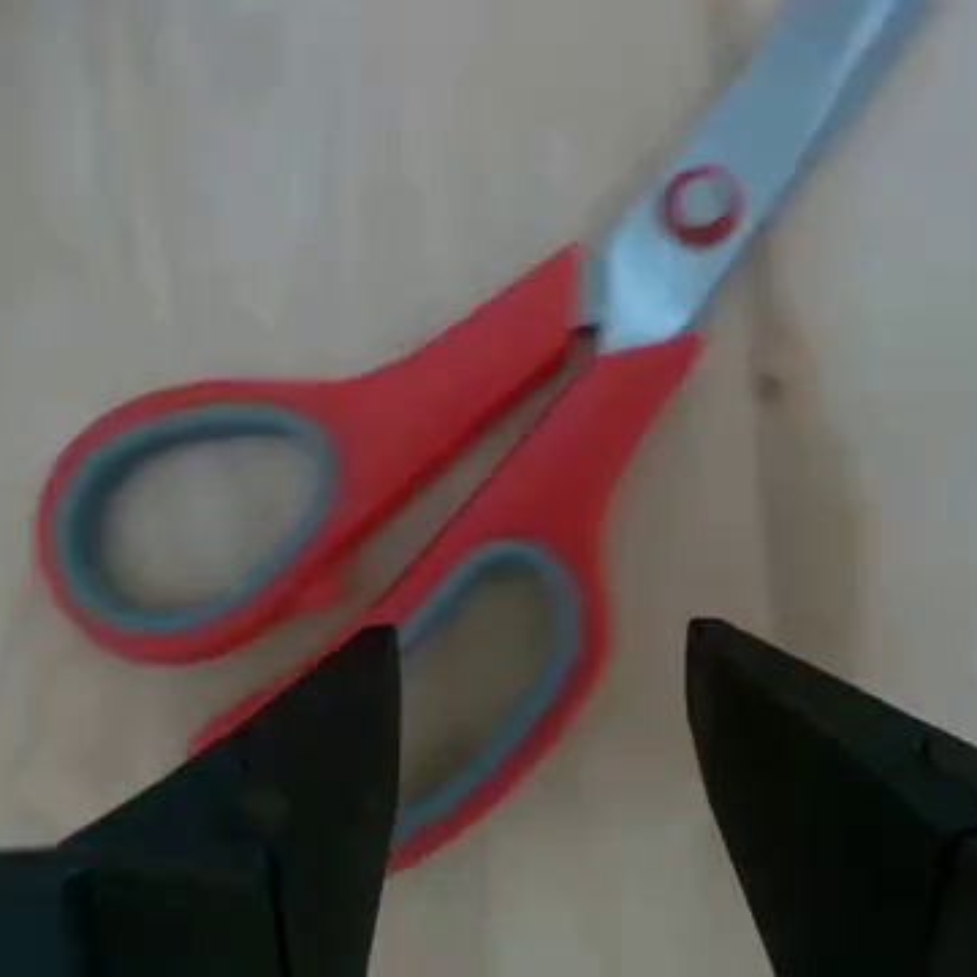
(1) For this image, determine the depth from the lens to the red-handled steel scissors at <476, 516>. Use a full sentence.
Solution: In this image, the depth of the red-handled steel scissors at <476, 516> is roughly 11.9 cm.
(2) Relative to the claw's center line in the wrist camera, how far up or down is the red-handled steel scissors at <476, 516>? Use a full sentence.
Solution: In the gripper's frame, the red-handled steel scissors at <476, 516> sits relative to its pointing line, up or down, at 1.2 cm up.
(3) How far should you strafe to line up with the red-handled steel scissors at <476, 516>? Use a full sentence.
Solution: The lateral offset of the red-handled steel scissors at <476, 516> from the gripper fingertips is 0.7 cm to the left.
